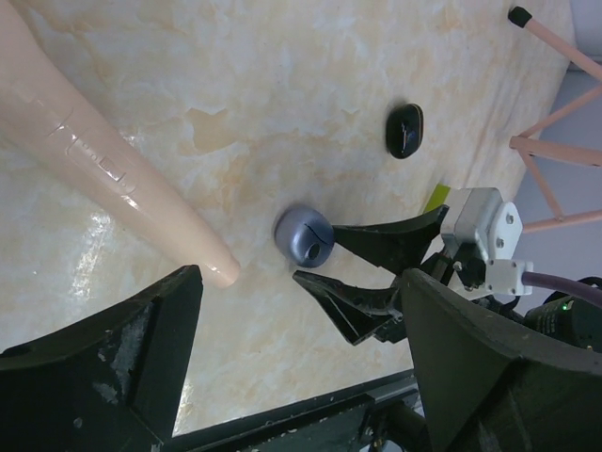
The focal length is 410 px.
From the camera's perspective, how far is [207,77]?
0.823 ft

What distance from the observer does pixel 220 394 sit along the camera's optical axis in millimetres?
360

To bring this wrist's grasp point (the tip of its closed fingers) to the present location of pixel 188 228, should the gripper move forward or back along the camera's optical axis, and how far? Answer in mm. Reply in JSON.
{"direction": "forward", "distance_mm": 94}

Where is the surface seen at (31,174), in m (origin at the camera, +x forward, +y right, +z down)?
(0.198, -0.133, -0.025)

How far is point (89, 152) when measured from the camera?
182mm

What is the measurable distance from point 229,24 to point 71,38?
9.4 centimetres

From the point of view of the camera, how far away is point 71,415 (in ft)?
0.217

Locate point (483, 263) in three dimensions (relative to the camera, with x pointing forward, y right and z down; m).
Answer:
(0.233, 0.105, 0.021)

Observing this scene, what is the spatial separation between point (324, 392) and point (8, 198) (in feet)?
1.368

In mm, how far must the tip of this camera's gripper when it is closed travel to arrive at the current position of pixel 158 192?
110

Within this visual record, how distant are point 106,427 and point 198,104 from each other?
210 mm

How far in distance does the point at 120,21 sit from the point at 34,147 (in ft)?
0.271

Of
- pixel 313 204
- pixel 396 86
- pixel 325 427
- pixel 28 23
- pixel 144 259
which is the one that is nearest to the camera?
pixel 28 23

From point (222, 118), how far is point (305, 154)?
90 millimetres

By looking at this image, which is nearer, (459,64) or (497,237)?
(497,237)

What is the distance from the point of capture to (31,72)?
15.7 centimetres

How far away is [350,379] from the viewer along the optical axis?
1.798 feet

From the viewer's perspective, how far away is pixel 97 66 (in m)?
0.204

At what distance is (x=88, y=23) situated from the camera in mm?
195

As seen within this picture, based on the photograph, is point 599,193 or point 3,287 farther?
point 599,193

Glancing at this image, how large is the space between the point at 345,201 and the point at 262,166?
4.80 inches

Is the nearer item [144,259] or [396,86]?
[144,259]

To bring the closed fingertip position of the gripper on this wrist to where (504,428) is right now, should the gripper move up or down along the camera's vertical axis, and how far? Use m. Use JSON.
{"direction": "down", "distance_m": 0.017}

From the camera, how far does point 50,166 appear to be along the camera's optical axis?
180 millimetres

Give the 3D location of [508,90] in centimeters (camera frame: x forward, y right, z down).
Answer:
(62.9, 32.2, -21.0)

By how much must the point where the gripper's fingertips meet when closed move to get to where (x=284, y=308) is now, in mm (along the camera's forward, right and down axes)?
(238, -15, 59)

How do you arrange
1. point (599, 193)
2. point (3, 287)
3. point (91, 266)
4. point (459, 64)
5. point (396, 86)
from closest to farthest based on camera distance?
1. point (3, 287)
2. point (91, 266)
3. point (396, 86)
4. point (459, 64)
5. point (599, 193)
